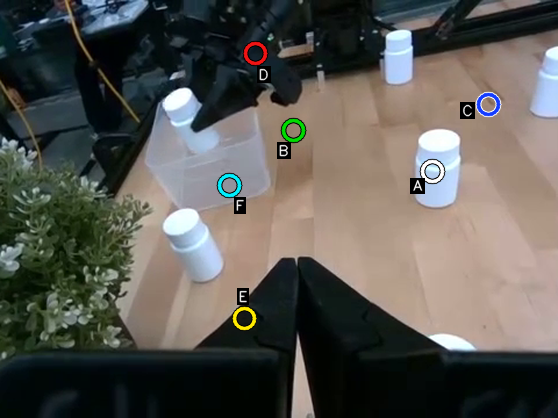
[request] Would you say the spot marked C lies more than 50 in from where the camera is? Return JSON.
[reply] {"estimate": false}
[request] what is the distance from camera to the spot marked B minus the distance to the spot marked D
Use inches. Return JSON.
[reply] {"estimate_in": 6.9}
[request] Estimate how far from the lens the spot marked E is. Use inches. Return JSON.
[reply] {"estimate_in": 2.7}
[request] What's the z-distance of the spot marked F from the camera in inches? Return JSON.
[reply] {"estimate_in": 17.5}
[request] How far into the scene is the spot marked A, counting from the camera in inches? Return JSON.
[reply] {"estimate_in": 14.1}
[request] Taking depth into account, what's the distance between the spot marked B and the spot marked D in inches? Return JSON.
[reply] {"estimate_in": 7.3}
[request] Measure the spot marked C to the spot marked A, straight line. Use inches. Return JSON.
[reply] {"estimate_in": 8.6}
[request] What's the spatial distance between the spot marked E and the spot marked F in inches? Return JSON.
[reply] {"estimate_in": 15.1}
